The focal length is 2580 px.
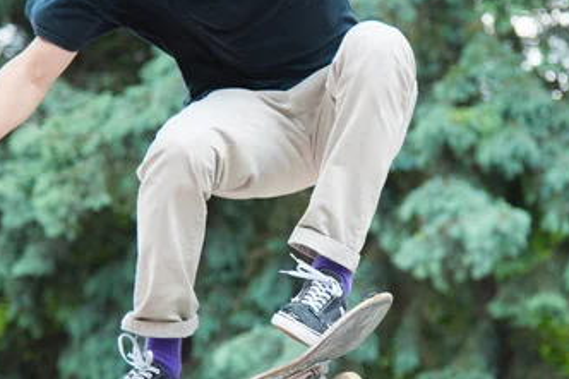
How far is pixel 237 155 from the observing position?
20.3 feet

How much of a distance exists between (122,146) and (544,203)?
2.54m

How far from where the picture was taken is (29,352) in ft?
63.7

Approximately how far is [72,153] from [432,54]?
7.52 ft

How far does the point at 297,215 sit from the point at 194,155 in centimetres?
1078

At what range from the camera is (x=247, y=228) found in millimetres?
16999

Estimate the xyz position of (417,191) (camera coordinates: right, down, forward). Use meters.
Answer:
(0.76, 0.01, 14.86)

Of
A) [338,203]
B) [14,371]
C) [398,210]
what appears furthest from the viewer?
[14,371]

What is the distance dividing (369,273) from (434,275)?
1544 mm

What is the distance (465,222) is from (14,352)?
5890 mm

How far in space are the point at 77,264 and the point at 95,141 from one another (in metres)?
2.24

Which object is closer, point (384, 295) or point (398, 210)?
point (384, 295)

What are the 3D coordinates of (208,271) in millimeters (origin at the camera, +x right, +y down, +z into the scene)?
(-507, 547, 17206)

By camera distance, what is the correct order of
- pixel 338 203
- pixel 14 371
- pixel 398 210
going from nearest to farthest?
1. pixel 338 203
2. pixel 398 210
3. pixel 14 371

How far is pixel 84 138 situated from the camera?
15.4 metres

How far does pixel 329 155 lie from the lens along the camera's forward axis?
6.19 m

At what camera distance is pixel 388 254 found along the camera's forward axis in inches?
636

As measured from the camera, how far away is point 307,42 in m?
6.50

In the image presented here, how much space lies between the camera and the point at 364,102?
6.11 meters

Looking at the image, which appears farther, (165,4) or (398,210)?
(398,210)

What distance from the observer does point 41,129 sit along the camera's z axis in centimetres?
1536

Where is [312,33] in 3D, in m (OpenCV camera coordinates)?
(0.07, -0.39, 6.48)
